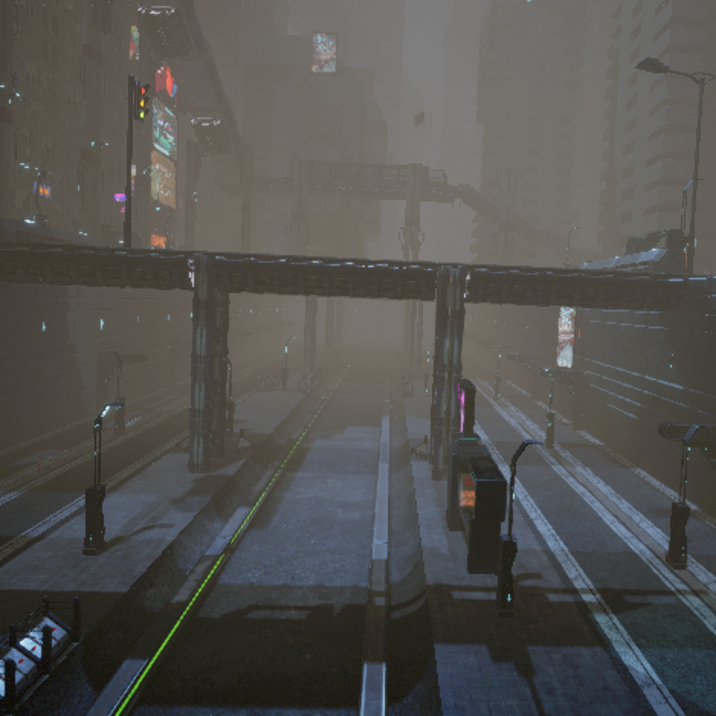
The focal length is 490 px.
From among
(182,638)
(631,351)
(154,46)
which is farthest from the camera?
(154,46)

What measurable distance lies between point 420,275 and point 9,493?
74.2 ft

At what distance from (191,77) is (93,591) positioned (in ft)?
183

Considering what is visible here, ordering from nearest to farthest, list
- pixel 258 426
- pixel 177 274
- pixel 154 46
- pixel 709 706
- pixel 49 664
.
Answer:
pixel 709 706, pixel 49 664, pixel 177 274, pixel 258 426, pixel 154 46

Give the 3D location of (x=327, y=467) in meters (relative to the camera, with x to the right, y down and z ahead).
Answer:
(-1.78, 7.03, 33.00)

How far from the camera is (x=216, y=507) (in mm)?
25320

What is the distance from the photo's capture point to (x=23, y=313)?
33125 millimetres

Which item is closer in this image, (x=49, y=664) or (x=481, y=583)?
(x=49, y=664)

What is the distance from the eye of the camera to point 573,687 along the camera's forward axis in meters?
13.1

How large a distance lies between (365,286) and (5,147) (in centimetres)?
2849

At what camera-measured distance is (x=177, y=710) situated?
46.9 feet

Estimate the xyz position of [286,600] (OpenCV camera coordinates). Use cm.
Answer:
(-246, 873, 1892)

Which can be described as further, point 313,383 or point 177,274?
point 313,383

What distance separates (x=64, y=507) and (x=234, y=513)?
24.4ft

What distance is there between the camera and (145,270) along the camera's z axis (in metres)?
27.1

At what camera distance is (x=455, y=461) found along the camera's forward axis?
21487 mm

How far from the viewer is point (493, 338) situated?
74.5 m

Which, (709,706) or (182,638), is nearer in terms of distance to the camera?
(709,706)

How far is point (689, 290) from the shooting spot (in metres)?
24.7

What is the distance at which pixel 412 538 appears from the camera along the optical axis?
2222 centimetres

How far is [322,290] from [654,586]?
19835mm

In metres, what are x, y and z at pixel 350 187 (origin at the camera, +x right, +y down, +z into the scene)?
(-0.85, -25.91, 72.10)

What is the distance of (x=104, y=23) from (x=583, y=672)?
57.7 meters
